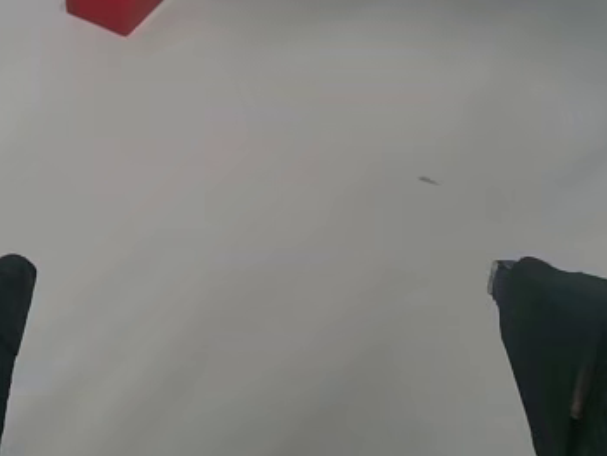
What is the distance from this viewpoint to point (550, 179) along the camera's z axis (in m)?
0.265

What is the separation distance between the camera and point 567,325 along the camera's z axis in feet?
0.277

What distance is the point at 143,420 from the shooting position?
0.622 feet

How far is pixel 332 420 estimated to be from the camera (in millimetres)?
187

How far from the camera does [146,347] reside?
0.675 feet

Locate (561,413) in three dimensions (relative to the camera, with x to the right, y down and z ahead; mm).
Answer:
(30, 22, 86)

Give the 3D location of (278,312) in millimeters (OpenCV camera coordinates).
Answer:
(-8, 27, 216)

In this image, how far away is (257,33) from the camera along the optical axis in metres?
0.300

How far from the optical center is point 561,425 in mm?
86

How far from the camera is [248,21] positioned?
30.4 cm

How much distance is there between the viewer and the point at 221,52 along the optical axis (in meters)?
0.290

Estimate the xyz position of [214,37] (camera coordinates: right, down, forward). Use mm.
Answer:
(-39, -83, 295)
